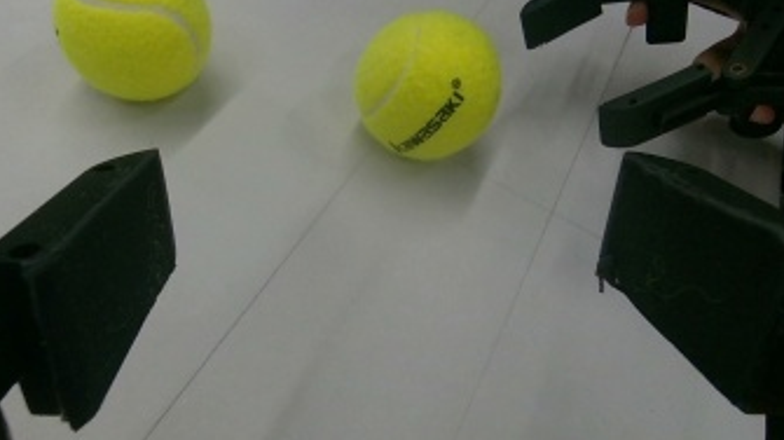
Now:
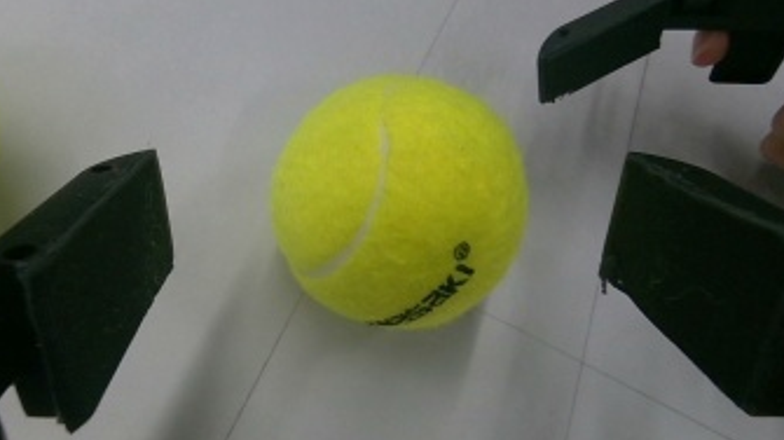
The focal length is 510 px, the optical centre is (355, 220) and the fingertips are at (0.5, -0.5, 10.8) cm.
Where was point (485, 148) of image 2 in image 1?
[471, 34]
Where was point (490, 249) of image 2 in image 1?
[473, 86]
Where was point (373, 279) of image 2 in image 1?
[408, 99]
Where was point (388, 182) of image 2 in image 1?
[418, 46]
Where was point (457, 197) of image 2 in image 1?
[454, 53]
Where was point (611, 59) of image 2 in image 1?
[571, 19]
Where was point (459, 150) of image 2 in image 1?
[456, 34]
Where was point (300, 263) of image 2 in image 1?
[369, 103]
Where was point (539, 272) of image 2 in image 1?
[525, 161]
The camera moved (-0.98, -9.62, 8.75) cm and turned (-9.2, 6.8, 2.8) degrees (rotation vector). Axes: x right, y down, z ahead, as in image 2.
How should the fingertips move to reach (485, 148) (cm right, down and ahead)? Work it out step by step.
Match in image 1: (471, 34)
Lens distortion: small
Without the rotation = (471, 34) rotated by (9.2, -6.8, -2.8) degrees = (403, -65)
Parallax in y = -65 − 148 = -213 px
Pixels from centre = -65 − 220 = -285 px
Depth = (focal length × move down − pixels from centre × move ahead) ÷ parallax = (510 × (-9.62) − (-285) × 8.75) ÷ (-213) = (-4906.2 − (-2493.75)) ÷ (-213) = -2412.45 ÷ (-213) = 11.3 cm
Right of the camera = (x − centre x) × depth ÷ focal length = (485 − 355) × 11.3 ÷ 510 = 2.9 cm
Down from the camera = (y − centre y) × depth ÷ focal length = (148 − 220) × 11.3 ÷ 510 = -1.6 cm
Offset = (right, down, depth) − fingertips = (2.9, -1.6, 11.3) − (0.5, -0.5, 10.8) = (2.4, -1.1, 0.5) cm
Would the fingertips close on that exact spot? maybe
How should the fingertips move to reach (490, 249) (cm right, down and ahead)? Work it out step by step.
Match in image 1: (473, 86)
Lens distortion: small
Without the rotation = (473, 86) rotated by (9.2, -6.8, -2.8) degrees = (407, -7)
Parallax in y = -7 − 249 = -256 px
Pixels from centre = -7 − 220 = -227 px
Depth = (focal length × move down − pixels from centre × move ahead) ÷ parallax = (510 × (-9.62) − (-227) × 8.75) ÷ (-256) = (-4906.2 − (-1986.25)) ÷ (-256) = -2919.95 ÷ (-256) = 11.4 cm
Right of the camera = (x − centre x) × depth ÷ focal length = (490 − 355) × 11.4 ÷ 510 = 3.0 cm
Down from the camera = (y − centre y) × depth ÷ focal length = (249 − 220) × 11.4 ÷ 510 = 0.6 cm
Offset = (right, down, depth) − fingertips = (3.0, 0.6, 11.4) − (0.5, -0.5, 10.8) = (2.5, 1.1, 0.6) cm
Would the fingertips close on that exact spot? maybe
